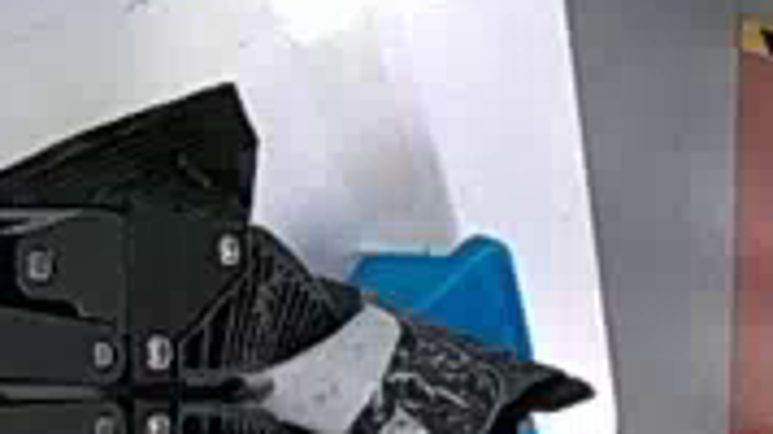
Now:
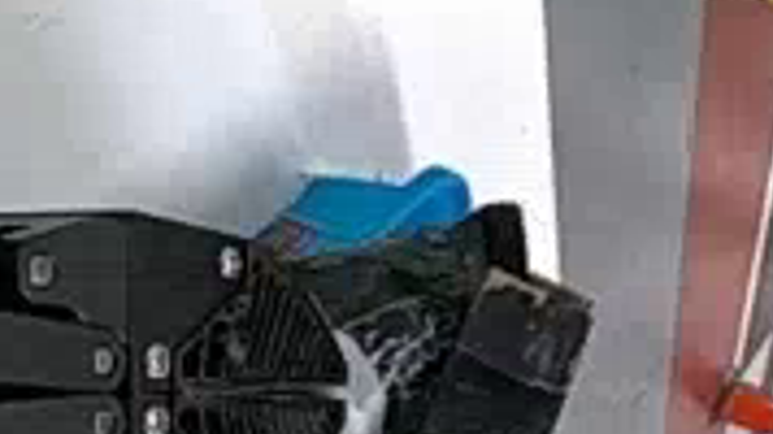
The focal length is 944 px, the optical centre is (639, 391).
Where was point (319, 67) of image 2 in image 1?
[366, 155]
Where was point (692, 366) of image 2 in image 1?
[750, 433]
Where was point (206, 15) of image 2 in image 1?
[261, 114]
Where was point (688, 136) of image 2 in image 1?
[731, 202]
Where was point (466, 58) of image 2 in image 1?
[504, 138]
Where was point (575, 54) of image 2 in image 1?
[615, 131]
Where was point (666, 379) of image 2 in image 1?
out of view
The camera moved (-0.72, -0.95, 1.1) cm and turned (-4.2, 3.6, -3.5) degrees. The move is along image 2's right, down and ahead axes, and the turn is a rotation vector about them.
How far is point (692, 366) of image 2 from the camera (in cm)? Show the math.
Same point in image 1: (750, 433)
Lens distortion: small
With the camera's turn undone = (750, 433) rotated by (4.2, -3.6, 3.5) degrees = (690, 369)
Disparity in y = 369 - 366 = 3 px, too small to triangulate
Estimated depth ~ 438.1 cm
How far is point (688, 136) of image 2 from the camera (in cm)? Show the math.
Same point in image 1: (731, 202)
Lens distortion: small
With the camera's turn undone = (731, 202) rotated by (4.2, -3.6, 3.5) degrees = (686, 134)
Disparity in x = 686 - 688 = -2 px, too small to triangulate
Estimated depth ~ 315.5 cm
